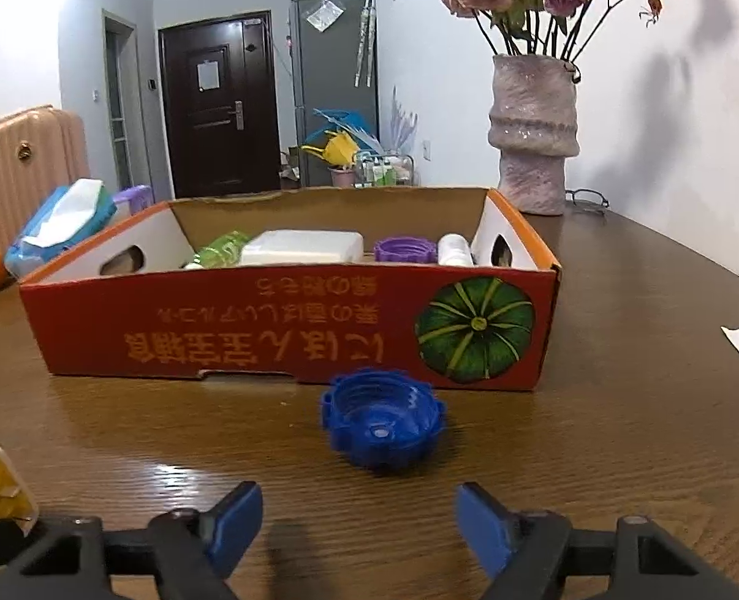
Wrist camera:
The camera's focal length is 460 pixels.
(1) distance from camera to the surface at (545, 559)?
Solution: Looks like 67mm.
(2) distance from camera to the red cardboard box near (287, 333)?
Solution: Looks like 228mm.
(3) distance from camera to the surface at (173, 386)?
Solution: Looks like 246mm.
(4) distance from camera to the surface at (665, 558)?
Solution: Looks like 65mm.
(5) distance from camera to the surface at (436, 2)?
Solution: Looks like 1536mm.
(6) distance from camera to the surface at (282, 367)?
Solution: Looks like 238mm.
